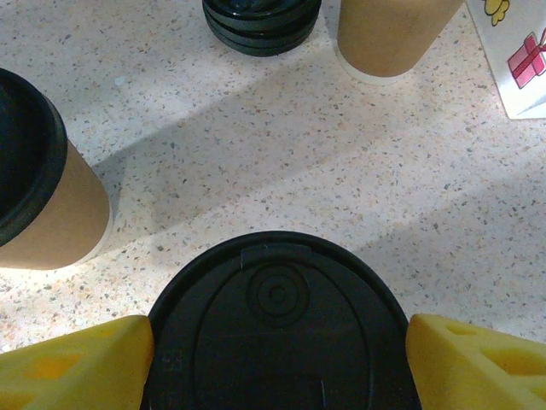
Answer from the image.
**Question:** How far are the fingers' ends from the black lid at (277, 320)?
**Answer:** 0.3 cm.

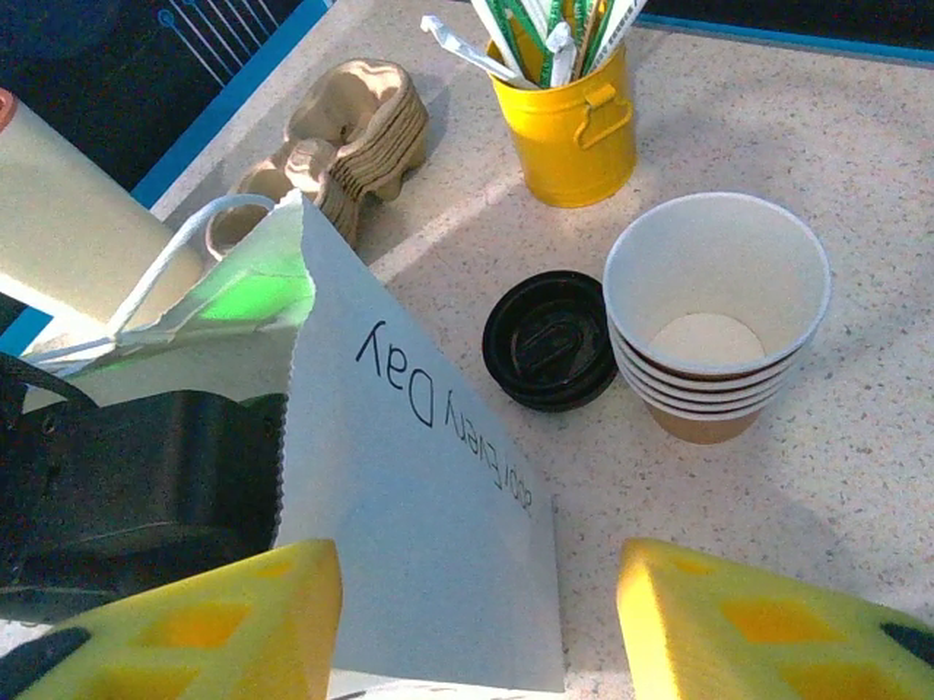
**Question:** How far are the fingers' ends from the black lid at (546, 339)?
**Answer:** 29.4 cm.

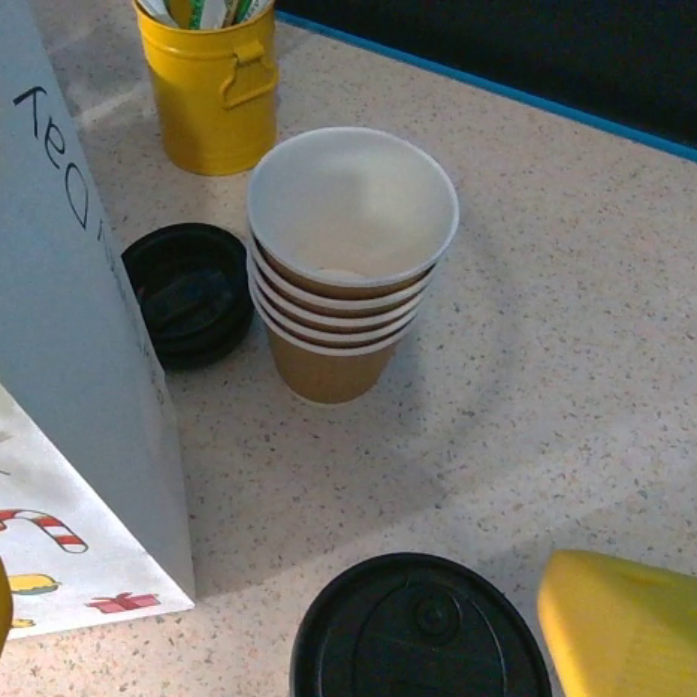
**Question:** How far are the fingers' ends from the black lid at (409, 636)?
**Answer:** 12.7 cm.

